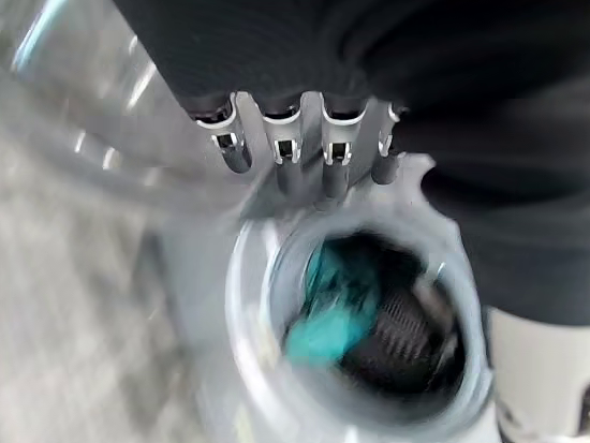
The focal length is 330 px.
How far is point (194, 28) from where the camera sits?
6.8 centimetres

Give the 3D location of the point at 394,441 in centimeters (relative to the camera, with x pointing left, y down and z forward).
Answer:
(-15.4, 34.3, 49.7)

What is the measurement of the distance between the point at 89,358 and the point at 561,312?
648mm

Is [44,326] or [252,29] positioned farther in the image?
[44,326]

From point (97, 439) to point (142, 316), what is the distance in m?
0.194

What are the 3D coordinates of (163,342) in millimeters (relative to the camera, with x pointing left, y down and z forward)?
(245, 229, 634)

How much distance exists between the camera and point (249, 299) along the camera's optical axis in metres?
0.605

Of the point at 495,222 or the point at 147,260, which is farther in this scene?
the point at 147,260

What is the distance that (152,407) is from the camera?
0.603 m

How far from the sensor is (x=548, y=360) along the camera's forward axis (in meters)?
0.071

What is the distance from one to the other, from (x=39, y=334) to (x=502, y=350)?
2.024 feet

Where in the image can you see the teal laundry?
(330, 310)

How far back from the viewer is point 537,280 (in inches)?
2.51

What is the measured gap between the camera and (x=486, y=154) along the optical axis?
5.9 cm

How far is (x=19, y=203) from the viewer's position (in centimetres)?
51.9

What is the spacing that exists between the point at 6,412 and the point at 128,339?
0.174 m

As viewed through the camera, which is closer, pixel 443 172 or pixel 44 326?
pixel 443 172

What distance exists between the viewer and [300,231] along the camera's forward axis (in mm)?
542
